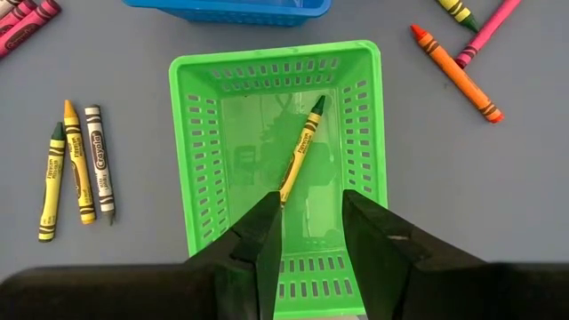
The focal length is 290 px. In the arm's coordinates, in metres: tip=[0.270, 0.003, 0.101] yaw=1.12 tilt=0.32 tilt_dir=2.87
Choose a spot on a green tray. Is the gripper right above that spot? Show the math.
Green tray: pixel (276, 169)
Spot straight below the gripper: (306, 178)
Error right in the picture ≈ -0.022 m
Error up in the picture ≈ 0.006 m
Picture right, in the arm's axes = (cos(yaw), sin(yaw)) = (cos(1.12), sin(1.12)) = (0.436, 0.900)
Picture up, in the arm's axes = (-sin(yaw), cos(yaw)) = (-0.900, 0.436)
Move = error right * picture right + error up * picture up = -0.022 * (0.436, 0.900) + 0.006 * (-0.900, 0.436) = (-0.015, -0.017) m
Target = tip + move = (0.270, 0.003) + (-0.015, -0.017) = (0.255, -0.014) m
Distance to move = sqrt((-0.015)^2 + (-0.017)^2) = 0.023 m
Lined up (within 0.02 m)? 0.023 >= 0.02, so no
